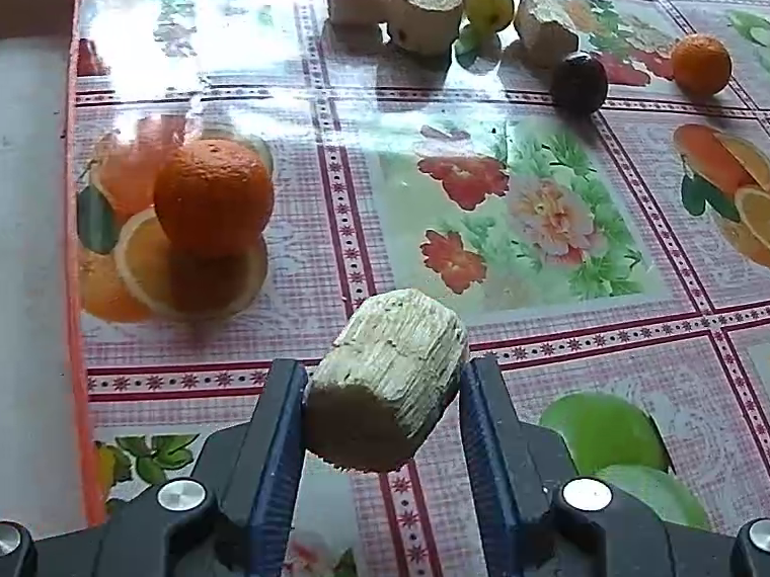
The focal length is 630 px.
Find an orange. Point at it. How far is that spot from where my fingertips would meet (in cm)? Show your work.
Where the fingertips would meet: at (380, 378), depth ≈ 13.1 cm
Orange: at (212, 193), depth ≈ 17.0 cm
Ahead = object depth − fingertip depth = 17.0 − 13.1 = 3.9 cm
Right of the fingertips ≈ -4.7 cm
Down from the fingertips ≈ -4.1 cm
Distance = √(ahead² + right² + down²) = √(3.9² + (-4.7)² + (-4.1)²) = 7.4 cm
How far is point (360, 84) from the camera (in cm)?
25.7
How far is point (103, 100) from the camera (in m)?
0.226
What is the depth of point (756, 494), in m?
0.157
